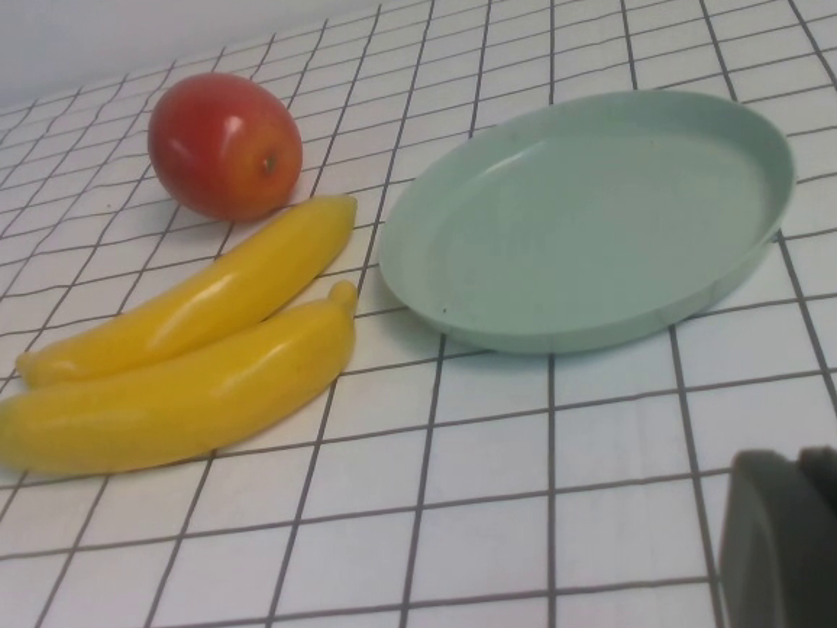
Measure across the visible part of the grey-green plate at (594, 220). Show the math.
Actual size ≈ 18.2 cm
Edge pixels: (391, 290), (791, 156)
Apparent size = √((791 - 391)² + (290 - 156)²) = 422 px
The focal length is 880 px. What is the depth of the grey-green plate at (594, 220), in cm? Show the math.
Depth = focal length · actual size / apparent size = 880 · 18.2 / 422 = 38.0 cm
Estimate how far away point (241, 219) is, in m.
0.495
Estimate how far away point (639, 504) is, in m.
0.290
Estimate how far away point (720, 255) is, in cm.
36.1
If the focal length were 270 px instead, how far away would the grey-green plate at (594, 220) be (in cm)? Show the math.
Depth = focal length · actual size / apparent size = 270 · 18.2 / 422 = 11.6 cm
